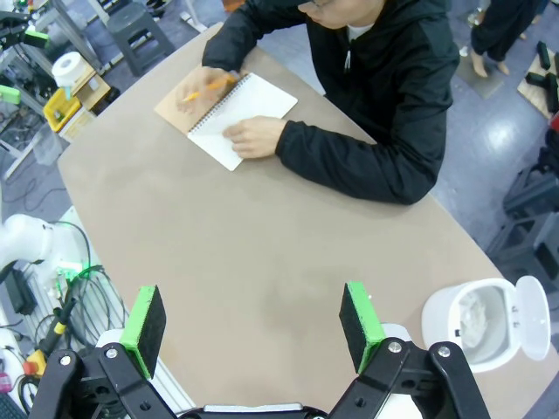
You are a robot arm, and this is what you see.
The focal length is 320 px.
Query: Is the point at <392, 216> nearer to the camera than the point at <88, 88>, or the other way round?
(a) the point at <392, 216>
(b) the point at <88, 88>
Result: a
Query: What is the depth value of the point at <110, 87>?
(a) 0.8 m
(b) 1.8 m
Result: b
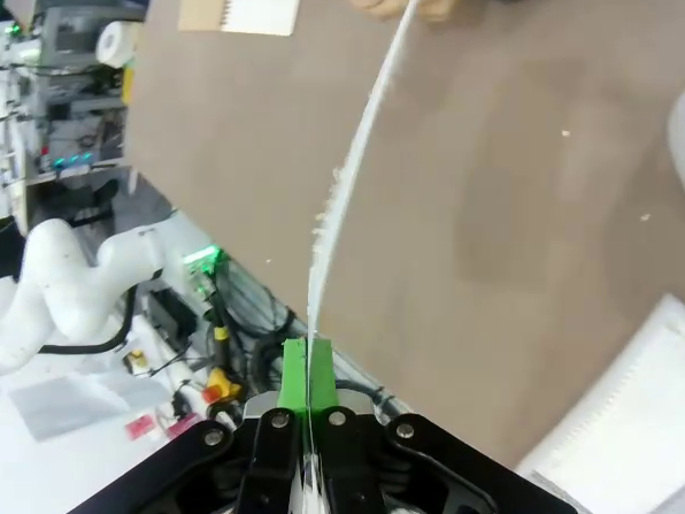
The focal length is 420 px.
Query: Is the point at <426, 351> nearer to the camera than the point at <117, 513>, or the other way round?
(a) the point at <426, 351>
(b) the point at <117, 513>
Result: b
Query: What is the depth value of the point at <589, 474>?
(a) 0.7 m
(b) 0.4 m
Result: b
